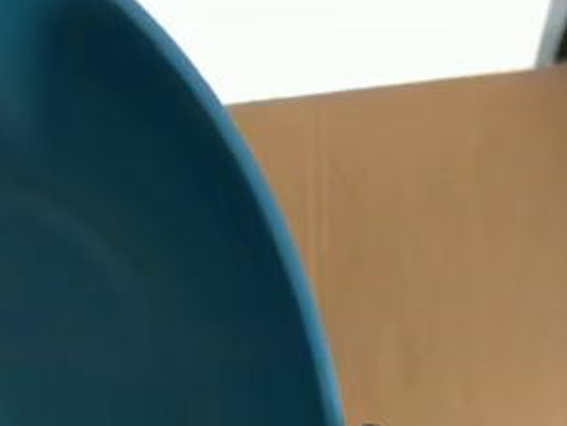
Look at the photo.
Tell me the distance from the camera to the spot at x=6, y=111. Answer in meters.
0.14

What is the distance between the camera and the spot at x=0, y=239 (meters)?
0.15

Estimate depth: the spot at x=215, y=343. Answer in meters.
0.12

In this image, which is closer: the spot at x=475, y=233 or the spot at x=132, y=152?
spot at x=132, y=152

